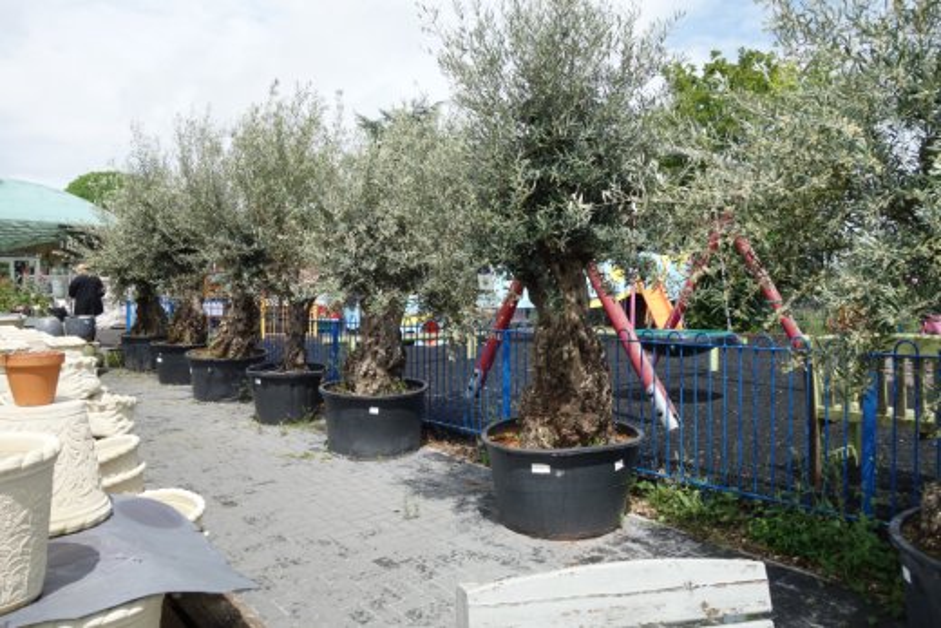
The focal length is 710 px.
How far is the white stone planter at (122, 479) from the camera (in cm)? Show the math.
Edges: (102, 484), (146, 466)
Actual span ≈ 21.9 cm
Span in the image = √((146 − 102)² + (484 − 466)²) = 48 px
Depth = focal length × actual span / span in the image = 710 × 21.9 / 48 = 323.9 cm
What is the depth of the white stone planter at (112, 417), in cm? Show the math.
Edges: (87, 414), (135, 414)
Actual span ≈ 25.1 cm
Span in the image = 135 − 87 = 48 px
Depth = focal length × actual span / span in the image = 710 × 25.1 / 48 = 371.3 cm
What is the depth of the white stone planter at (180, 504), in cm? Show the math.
Edges: (139, 493), (202, 528)
Actual span ≈ 32.2 cm
Span in the image = √((202 − 139)² + (528 − 493)²) = 72 px
Depth = focal length × actual span / span in the image = 710 × 32.2 / 72 = 317.5 cm
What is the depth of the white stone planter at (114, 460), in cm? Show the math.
Edges: (95, 451), (139, 441)
Actual span ≈ 21.1 cm
Span in the image = √((139 − 95)² + (451 − 441)²) = 45 px
Depth = focal length × actual span / span in the image = 710 × 21.1 / 45 = 332.9 cm
